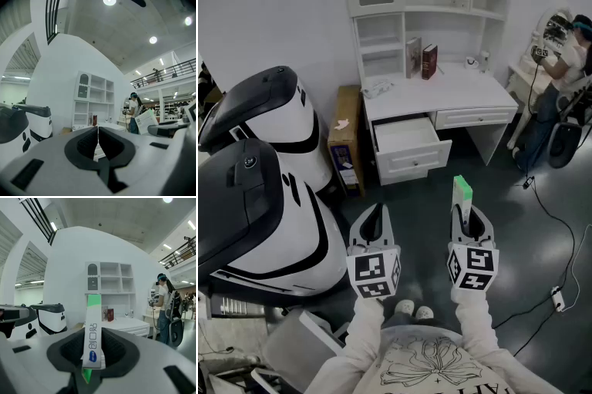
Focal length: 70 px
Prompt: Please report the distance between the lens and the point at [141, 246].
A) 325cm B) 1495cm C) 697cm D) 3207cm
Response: A) 325cm

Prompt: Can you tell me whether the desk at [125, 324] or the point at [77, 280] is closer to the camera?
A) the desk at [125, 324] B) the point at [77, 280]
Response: A) the desk at [125, 324]

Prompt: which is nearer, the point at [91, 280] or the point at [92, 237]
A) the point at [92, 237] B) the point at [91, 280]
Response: B) the point at [91, 280]

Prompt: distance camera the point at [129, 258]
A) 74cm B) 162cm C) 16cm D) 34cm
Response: B) 162cm

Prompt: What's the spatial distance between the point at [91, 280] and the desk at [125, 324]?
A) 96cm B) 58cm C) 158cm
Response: A) 96cm

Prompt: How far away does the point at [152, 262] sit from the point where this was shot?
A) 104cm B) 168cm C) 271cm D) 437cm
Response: B) 168cm

